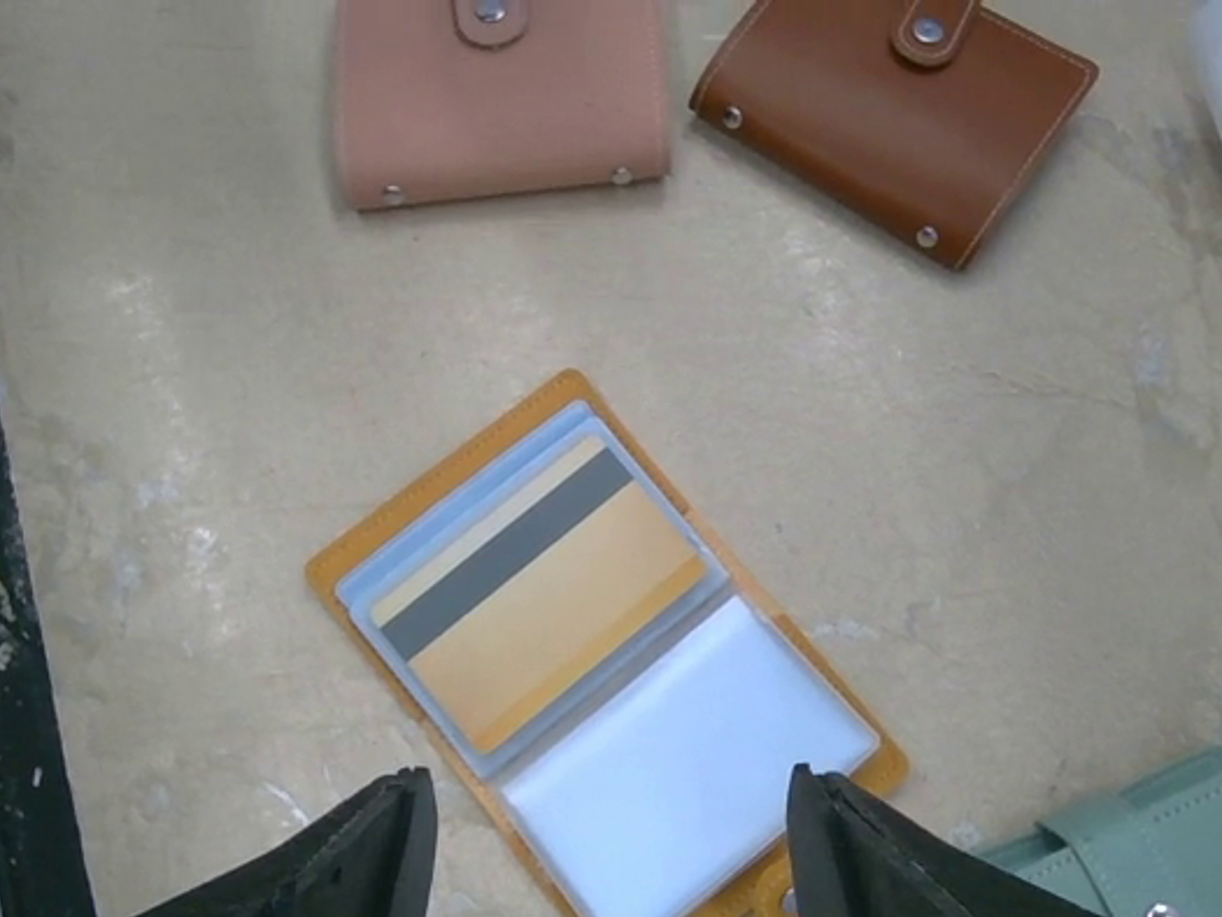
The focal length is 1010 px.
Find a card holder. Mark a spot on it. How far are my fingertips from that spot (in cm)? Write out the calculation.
Where the fingertips would meet: at (609, 819), depth ≈ 14.6 cm
Card holder: at (617, 685), depth ≈ 29.4 cm
Ahead = object depth - fingertip depth = 29.4 - 14.6 = 14.8 cm
Right of the fingertips ≈ 0.0 cm
Down from the fingertips ≈ -0.2 cm
Distance = sqrt(ahead^2 + right^2 + down^2) = sqrt(14.8^2 + 0.0^2 + (-0.2)^2) = 14.8 cm
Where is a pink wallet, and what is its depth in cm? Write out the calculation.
Pixel: (501, 94)
Opposite edges: (336, 104), (664, 104)
Size in pixels = 664 - 336 = 328 px
Physical size ≈ 10.3 cm
Depth = focal length * physical size / size in pixels = 1010 * 10.3 / 328 = 31.7 cm
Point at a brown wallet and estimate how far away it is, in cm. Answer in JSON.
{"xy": [899, 98], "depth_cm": 31.7}
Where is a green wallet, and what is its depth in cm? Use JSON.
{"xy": [1192, 855], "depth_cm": 26.4}
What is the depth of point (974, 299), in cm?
32.5
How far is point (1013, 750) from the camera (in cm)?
29.8
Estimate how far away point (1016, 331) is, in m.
0.323
